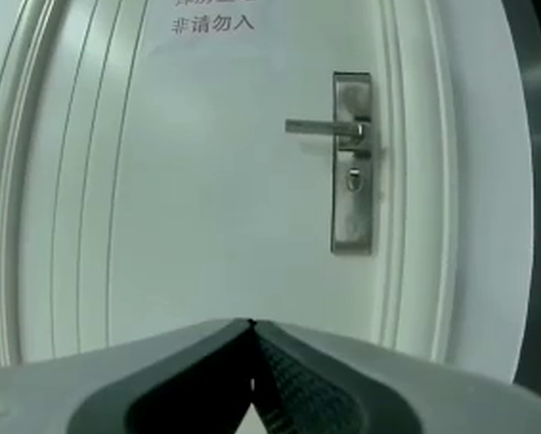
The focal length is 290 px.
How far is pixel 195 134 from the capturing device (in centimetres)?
52.0

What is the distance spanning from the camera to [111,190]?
54.2 cm

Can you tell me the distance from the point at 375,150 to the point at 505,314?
380 mm

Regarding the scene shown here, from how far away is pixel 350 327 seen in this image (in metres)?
0.51

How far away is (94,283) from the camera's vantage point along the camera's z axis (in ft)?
1.82

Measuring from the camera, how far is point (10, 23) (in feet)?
1.66

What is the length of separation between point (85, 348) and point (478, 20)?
108.7cm

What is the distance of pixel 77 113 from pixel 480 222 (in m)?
0.84

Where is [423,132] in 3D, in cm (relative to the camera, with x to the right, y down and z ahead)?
(25.6, -13.2, 43.4)

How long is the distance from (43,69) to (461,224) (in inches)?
38.49

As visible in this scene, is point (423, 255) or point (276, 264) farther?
point (276, 264)

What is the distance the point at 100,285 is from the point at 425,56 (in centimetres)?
77.5

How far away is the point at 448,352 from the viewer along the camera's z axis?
1.453ft

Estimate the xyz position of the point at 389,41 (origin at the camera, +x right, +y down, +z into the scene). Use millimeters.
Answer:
(224, -315, 448)

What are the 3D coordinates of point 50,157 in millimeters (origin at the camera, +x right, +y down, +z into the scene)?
(-512, -122, 556)

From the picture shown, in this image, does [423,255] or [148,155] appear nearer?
[423,255]

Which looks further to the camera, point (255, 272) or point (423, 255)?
point (255, 272)

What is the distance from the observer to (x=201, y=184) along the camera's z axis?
52.3cm

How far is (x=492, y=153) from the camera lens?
42.8 cm

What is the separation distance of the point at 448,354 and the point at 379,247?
0.738 feet

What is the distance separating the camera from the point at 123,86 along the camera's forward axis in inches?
20.95
